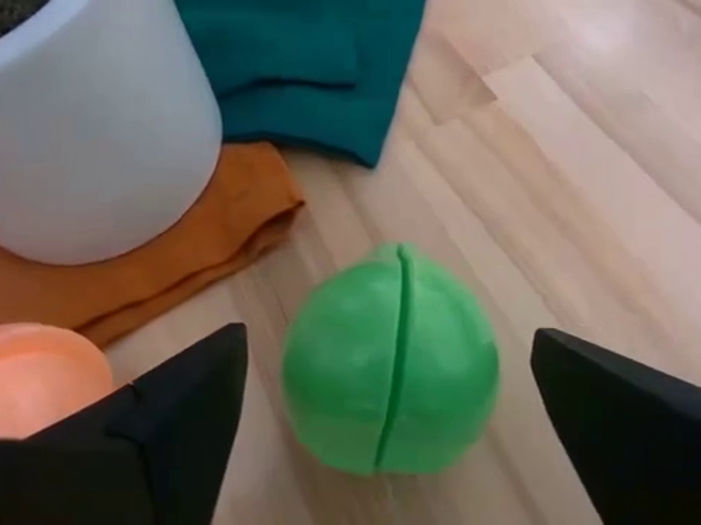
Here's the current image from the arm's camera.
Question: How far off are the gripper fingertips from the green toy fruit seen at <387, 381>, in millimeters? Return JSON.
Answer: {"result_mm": 20}

